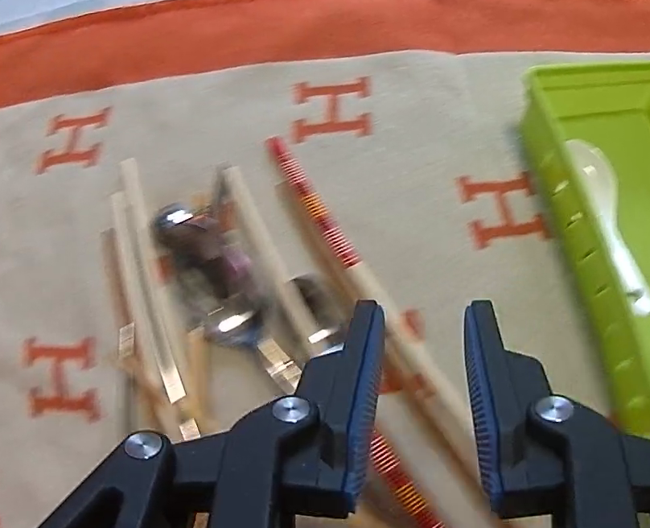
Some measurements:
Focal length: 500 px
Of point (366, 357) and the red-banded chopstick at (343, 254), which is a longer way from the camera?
The red-banded chopstick at (343, 254) is further away.
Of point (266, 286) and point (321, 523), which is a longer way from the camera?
Point (266, 286) is further away.
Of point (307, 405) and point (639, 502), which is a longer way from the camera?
Point (307, 405) is further away.
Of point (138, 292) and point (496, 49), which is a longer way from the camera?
Point (496, 49) is further away.
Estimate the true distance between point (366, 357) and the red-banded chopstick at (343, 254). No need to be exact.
About 149 millimetres apart.
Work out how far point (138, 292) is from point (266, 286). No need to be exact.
About 68 millimetres.
